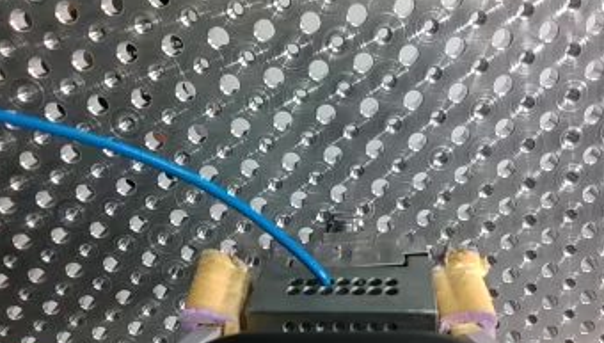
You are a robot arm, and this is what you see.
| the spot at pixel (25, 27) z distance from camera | 23.2 centimeters |
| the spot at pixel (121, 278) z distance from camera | 27.3 centimeters |
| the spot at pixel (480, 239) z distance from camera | 25.7 centimeters |
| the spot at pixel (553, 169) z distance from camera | 24.4 centimeters |
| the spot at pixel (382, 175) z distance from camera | 24.7 centimeters |
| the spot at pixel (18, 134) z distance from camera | 24.9 centimeters |
